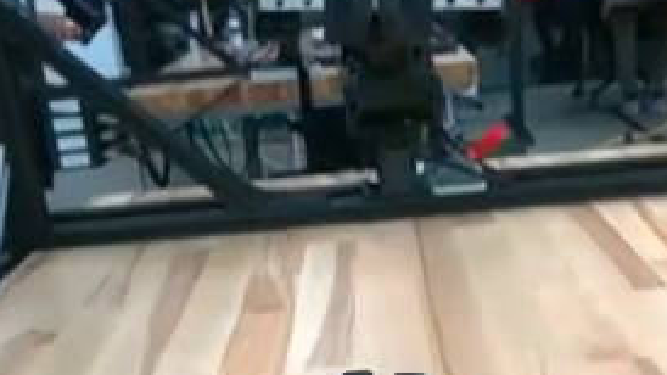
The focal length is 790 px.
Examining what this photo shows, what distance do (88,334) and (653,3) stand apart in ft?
14.976

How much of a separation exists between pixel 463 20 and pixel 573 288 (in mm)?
210

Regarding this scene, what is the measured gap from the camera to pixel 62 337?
0.571 meters

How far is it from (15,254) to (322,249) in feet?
1.018

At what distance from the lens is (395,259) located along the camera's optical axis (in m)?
0.658

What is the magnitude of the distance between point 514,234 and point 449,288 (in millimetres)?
125

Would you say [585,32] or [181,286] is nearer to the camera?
[181,286]

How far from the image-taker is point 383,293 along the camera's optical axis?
59.3 cm

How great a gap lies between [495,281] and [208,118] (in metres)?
1.287

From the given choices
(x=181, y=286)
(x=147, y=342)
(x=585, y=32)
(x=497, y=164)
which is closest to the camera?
(x=147, y=342)

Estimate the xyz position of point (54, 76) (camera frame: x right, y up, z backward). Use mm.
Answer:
(-254, 99, -732)

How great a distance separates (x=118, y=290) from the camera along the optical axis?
654 millimetres

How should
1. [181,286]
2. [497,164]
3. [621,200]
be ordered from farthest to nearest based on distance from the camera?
[497,164], [621,200], [181,286]

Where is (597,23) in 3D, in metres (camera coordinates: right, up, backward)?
(1.529, 0.938, -4.746)

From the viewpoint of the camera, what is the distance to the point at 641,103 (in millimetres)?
4818

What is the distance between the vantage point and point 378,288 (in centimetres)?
60.4

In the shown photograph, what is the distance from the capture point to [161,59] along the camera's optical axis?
2.095 meters

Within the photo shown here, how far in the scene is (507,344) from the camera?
19.49 inches

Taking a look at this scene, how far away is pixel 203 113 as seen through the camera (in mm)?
1788

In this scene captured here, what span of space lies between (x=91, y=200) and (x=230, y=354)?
19.97 inches

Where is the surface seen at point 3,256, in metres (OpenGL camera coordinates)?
(-0.319, -0.068, -0.757)

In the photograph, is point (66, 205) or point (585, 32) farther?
point (585, 32)

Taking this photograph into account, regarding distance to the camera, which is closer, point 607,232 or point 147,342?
point 147,342
